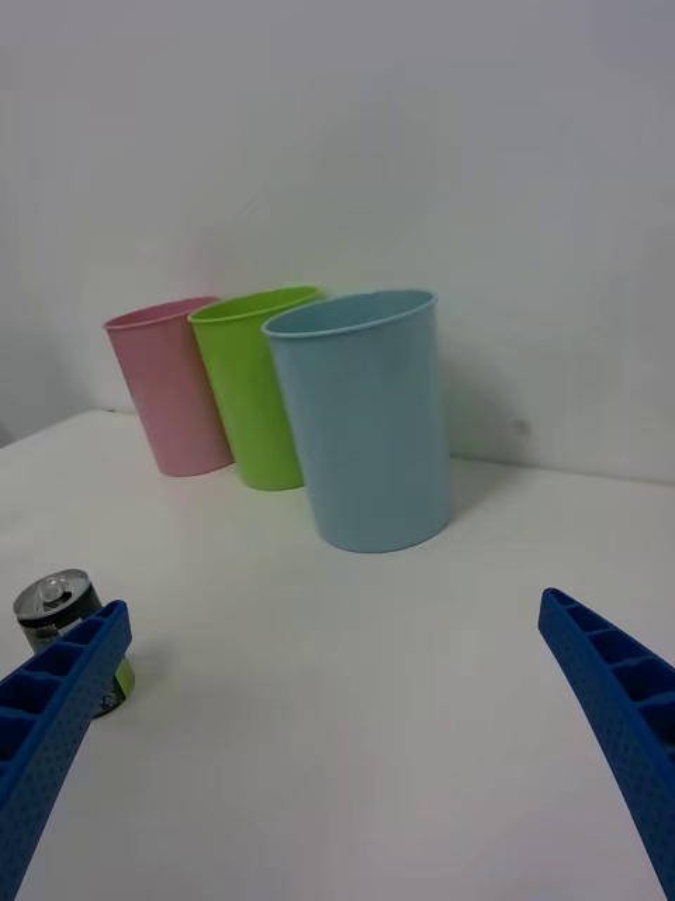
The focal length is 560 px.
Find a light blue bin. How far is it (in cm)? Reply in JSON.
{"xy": [362, 418], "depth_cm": 47.6}
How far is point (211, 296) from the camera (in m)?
0.829
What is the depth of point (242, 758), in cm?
35.8
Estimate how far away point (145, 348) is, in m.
0.706
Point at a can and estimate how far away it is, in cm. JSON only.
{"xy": [56, 601], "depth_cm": 38.4}
